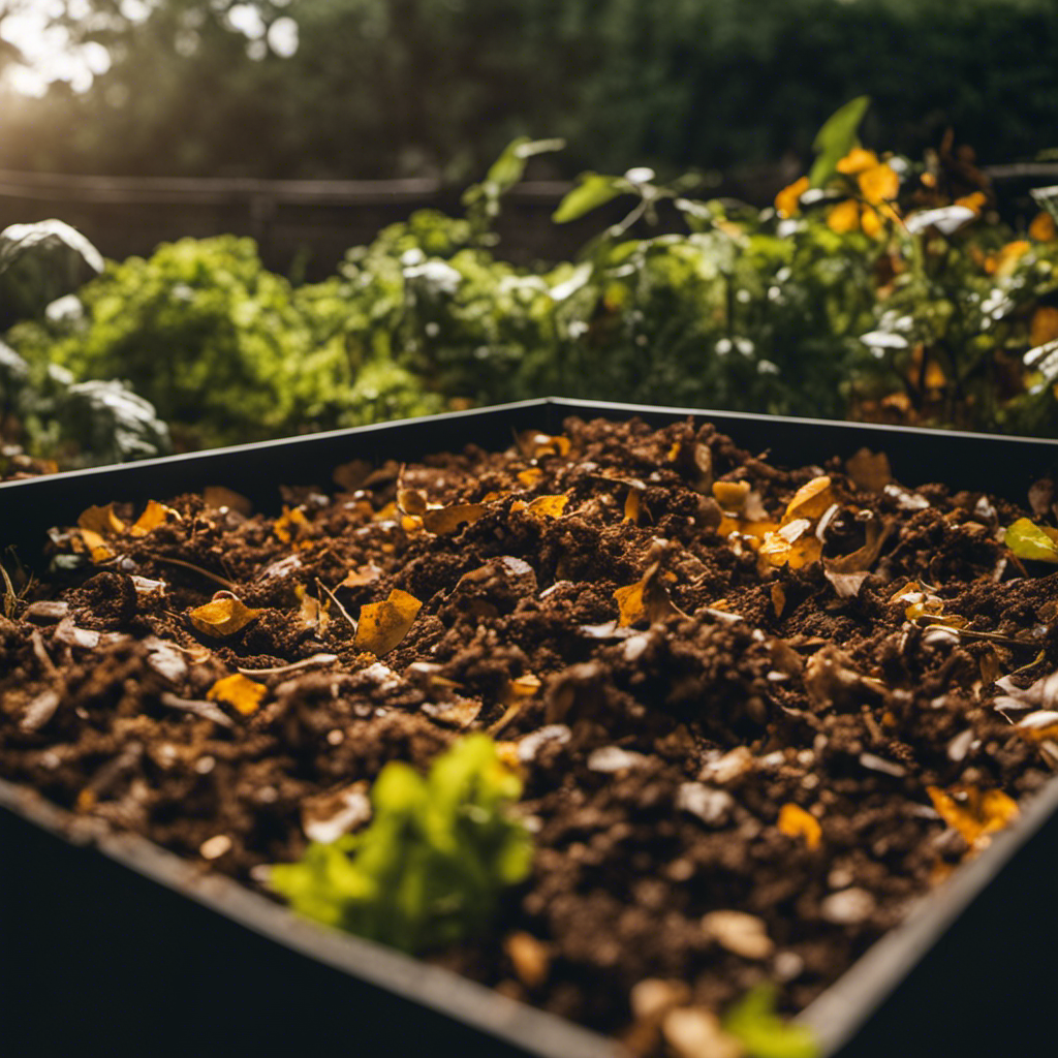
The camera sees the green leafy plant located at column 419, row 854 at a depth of 60.2 centimetres.
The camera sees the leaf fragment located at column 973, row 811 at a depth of 70.0 centimetres.
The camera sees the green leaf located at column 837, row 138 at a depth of 132.9 centimetres.
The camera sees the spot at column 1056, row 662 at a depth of 82.4 centimetres.
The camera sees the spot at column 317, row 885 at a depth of 60.5 centimetres.
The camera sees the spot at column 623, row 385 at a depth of 136.7 centimetres.
